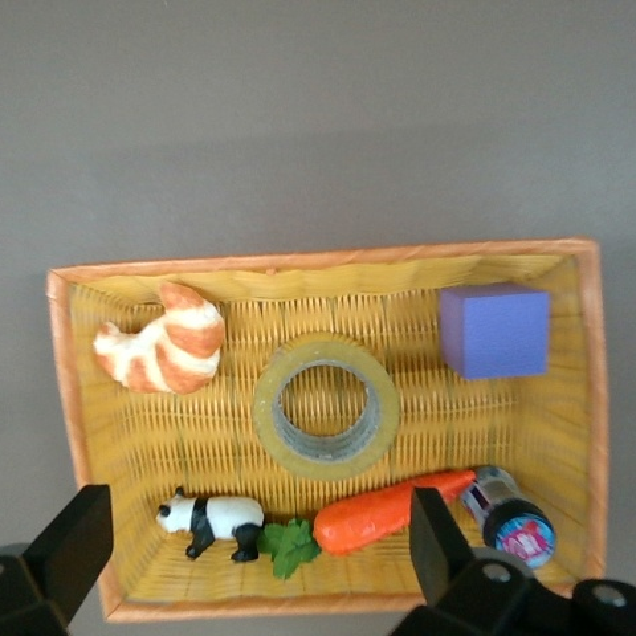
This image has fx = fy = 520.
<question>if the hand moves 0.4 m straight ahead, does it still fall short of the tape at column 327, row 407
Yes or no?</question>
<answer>no</answer>
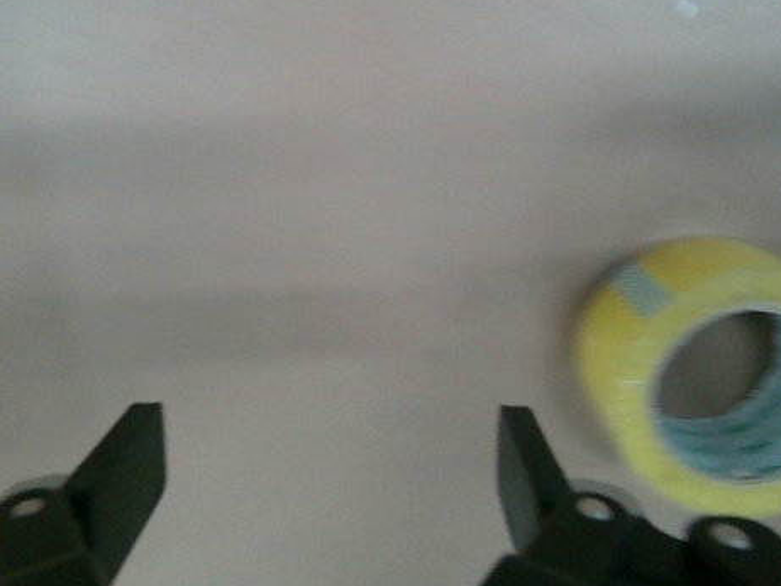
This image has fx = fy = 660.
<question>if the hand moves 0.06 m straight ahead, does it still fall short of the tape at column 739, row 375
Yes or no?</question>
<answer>yes</answer>
